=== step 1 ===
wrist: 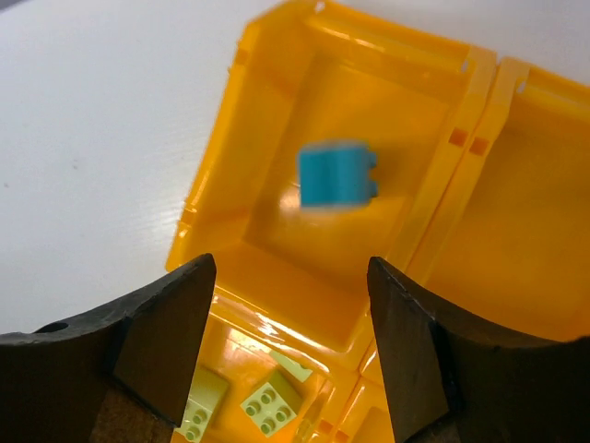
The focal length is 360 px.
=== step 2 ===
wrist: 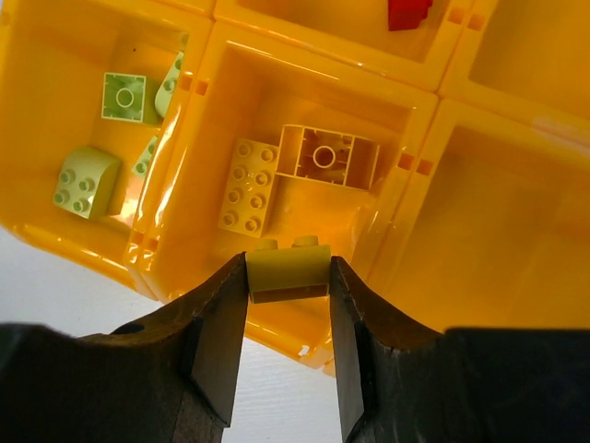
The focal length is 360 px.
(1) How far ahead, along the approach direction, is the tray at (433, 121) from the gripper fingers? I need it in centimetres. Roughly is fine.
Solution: 6
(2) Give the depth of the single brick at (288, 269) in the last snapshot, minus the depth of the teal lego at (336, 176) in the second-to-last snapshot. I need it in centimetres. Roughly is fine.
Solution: -4
